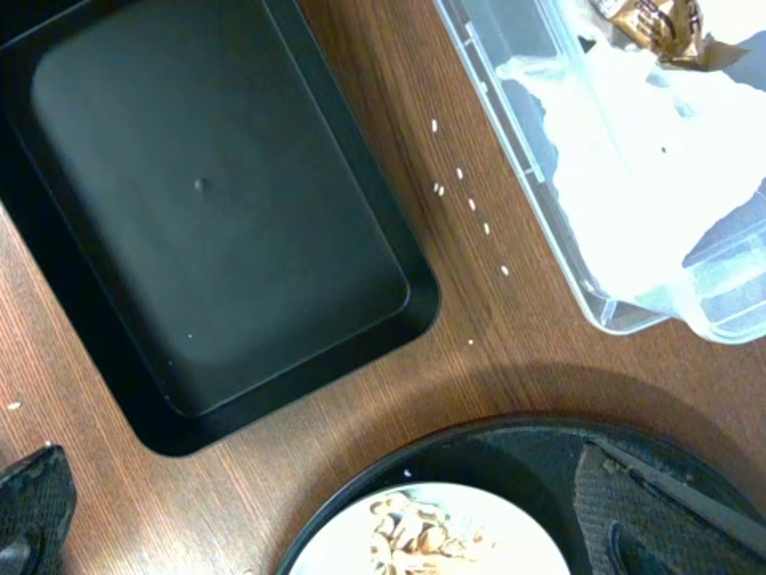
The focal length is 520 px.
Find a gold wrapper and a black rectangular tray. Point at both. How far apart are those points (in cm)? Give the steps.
Gold wrapper: pixel (669, 34), depth ~ 29.1 cm
Black rectangular tray: pixel (152, 114), depth ~ 30.8 cm
Offset in the image plane ~ 30.1 cm
Depth offset = 30.8 - 29.1 = 1.7 cm
Straight-line distance = sqrt(offset in the image plane**2 + depth offset**2) = sqrt(30.1**2 + 1.7**2) = 30.1 cm
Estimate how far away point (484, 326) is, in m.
0.327
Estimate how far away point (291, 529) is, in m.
0.335
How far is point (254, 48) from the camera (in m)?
0.307
